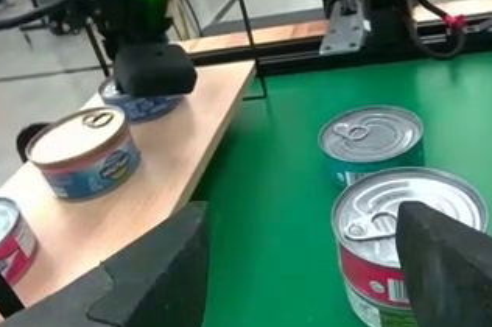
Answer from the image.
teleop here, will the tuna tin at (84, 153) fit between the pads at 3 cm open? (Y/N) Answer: N
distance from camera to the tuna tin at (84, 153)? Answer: roughly 39.0 cm
